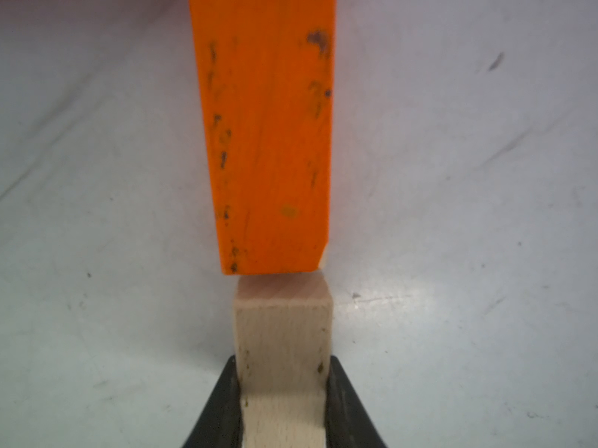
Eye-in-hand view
What is the distance that the fingertips are from the wooden block at column 295, row 374? Reply in plain English. Answer: From the fingertips, the distance to the wooden block at column 295, row 374 comes to 2.5cm.
